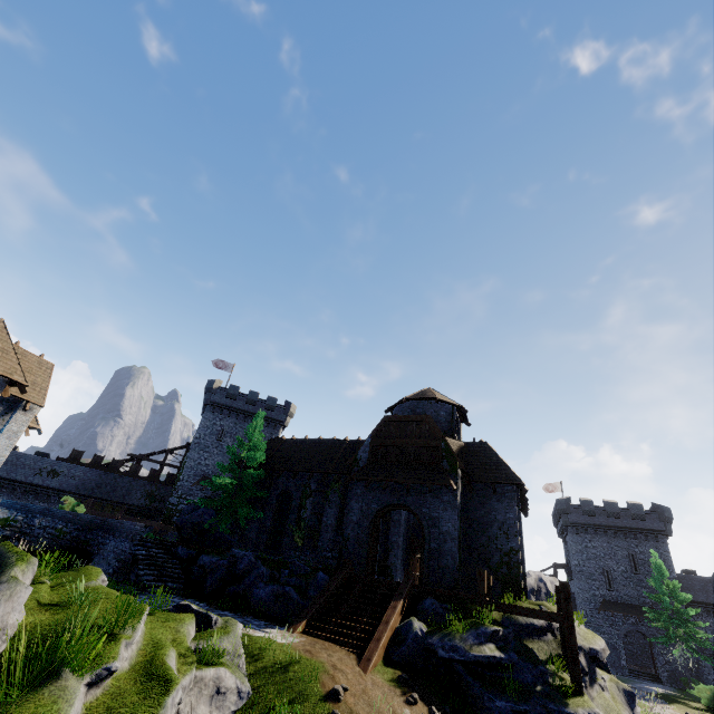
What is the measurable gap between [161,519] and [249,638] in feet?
112

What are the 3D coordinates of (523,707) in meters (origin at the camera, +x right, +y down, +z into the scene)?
(5.01, 10.53, 10.72)

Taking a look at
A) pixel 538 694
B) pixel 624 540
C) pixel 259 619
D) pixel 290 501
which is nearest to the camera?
pixel 538 694

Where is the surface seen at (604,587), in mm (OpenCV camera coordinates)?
(28380, 26458, 41000)

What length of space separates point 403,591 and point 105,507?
3791 cm

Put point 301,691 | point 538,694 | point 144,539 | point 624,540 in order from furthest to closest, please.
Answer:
point 624,540
point 144,539
point 538,694
point 301,691

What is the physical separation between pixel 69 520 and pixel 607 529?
175 feet

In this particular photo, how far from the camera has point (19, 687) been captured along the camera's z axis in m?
5.07

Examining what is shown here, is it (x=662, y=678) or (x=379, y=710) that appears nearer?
(x=379, y=710)

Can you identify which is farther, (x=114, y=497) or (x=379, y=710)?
(x=114, y=497)

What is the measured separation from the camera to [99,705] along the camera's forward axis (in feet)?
18.6

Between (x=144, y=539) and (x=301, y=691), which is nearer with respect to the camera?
(x=301, y=691)

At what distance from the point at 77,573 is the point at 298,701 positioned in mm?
6483

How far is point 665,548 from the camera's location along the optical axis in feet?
134

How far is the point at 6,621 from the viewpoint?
17.8ft

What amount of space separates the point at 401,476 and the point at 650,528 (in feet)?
134

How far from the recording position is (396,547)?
86.4 ft

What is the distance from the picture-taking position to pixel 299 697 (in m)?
9.01

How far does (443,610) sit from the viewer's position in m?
14.8

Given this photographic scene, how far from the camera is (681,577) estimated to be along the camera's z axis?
134ft

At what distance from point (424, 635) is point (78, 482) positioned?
40569mm

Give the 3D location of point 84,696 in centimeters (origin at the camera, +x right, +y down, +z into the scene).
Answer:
(-432, 538, 565)

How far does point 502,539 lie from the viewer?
64.9ft
